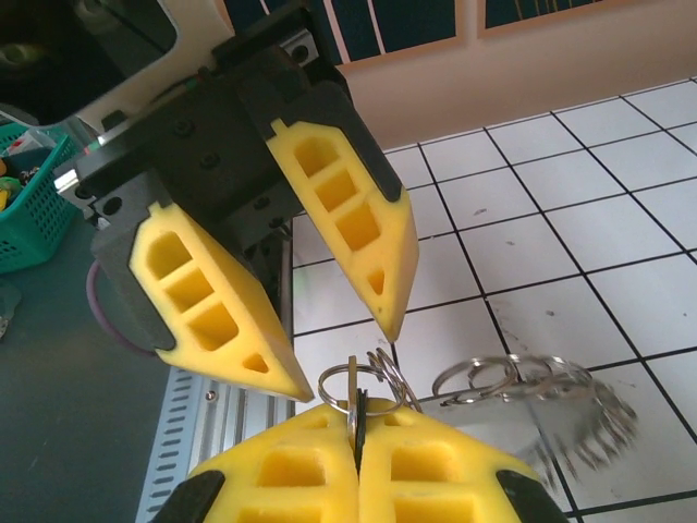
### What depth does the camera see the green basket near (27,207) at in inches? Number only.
22.8

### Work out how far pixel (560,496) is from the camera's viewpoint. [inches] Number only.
11.8

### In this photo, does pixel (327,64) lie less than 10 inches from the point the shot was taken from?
yes

